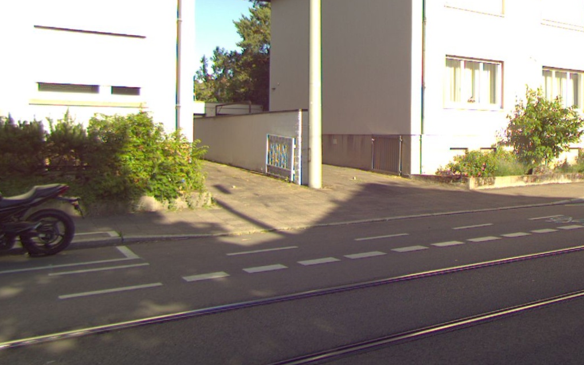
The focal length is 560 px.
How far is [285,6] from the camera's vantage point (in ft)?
79.6

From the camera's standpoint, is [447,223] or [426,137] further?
[426,137]

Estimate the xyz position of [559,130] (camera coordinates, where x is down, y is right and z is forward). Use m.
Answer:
(-1.60, 8.87, 17.63)

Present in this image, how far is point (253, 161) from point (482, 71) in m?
8.21

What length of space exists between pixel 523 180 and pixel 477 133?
7.85ft

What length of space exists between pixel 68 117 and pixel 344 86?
10.6 metres

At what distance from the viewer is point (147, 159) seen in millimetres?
11778

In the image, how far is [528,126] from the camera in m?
18.7

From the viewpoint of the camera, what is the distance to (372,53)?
1815 cm

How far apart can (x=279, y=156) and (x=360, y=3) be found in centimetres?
641

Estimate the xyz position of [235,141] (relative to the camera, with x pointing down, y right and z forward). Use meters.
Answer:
(-1.30, -1.79, 19.22)

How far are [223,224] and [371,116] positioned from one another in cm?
938

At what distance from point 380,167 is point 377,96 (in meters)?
2.20

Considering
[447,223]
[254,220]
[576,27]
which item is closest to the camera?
[447,223]

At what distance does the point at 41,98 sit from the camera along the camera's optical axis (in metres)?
12.6

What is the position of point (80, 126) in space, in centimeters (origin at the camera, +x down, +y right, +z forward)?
(-100, -375, 1100)

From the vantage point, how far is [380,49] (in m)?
17.7

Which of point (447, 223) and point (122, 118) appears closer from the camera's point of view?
point (447, 223)

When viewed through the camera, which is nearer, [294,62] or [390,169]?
[390,169]

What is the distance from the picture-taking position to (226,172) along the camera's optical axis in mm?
16780

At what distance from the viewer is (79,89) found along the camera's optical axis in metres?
13.0

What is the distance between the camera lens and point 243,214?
1122 centimetres

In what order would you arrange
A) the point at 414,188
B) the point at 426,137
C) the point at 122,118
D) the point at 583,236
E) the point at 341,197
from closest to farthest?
1. the point at 583,236
2. the point at 122,118
3. the point at 341,197
4. the point at 414,188
5. the point at 426,137
